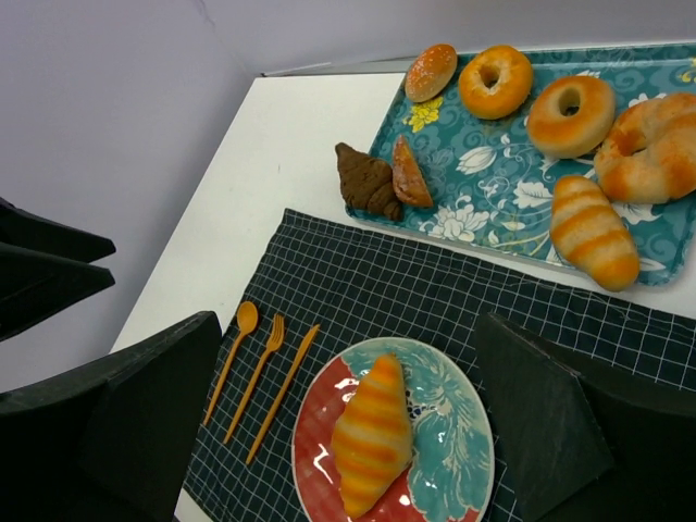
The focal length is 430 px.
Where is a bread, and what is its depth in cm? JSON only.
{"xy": [373, 435], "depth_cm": 39.8}
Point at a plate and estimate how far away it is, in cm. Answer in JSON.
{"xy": [448, 424], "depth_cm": 41.2}
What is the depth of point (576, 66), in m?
0.498
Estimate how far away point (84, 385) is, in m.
0.081
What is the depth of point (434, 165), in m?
0.548
